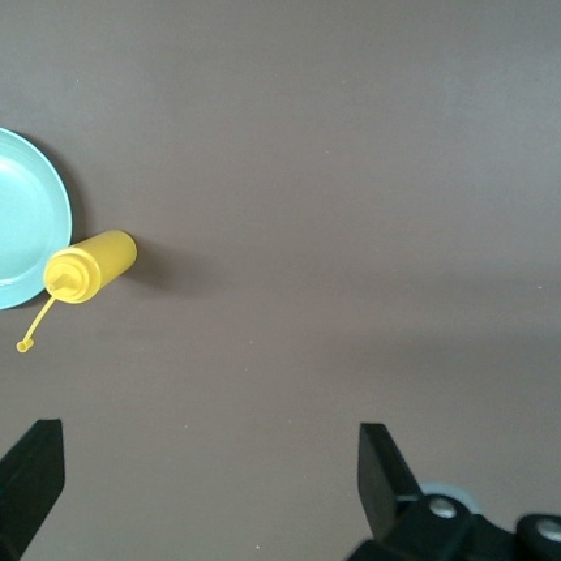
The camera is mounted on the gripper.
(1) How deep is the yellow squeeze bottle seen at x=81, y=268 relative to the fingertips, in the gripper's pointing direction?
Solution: 24.9 centimeters.
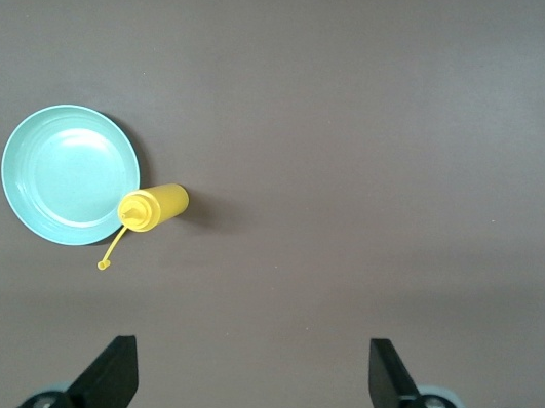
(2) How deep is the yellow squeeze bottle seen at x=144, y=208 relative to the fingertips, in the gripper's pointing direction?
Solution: 27.5 centimeters.
